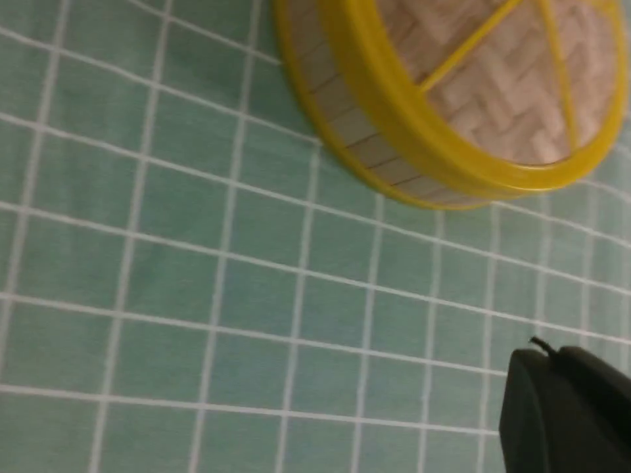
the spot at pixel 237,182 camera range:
33.3 cm.
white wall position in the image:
Can't see any white wall.
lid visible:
Yes.
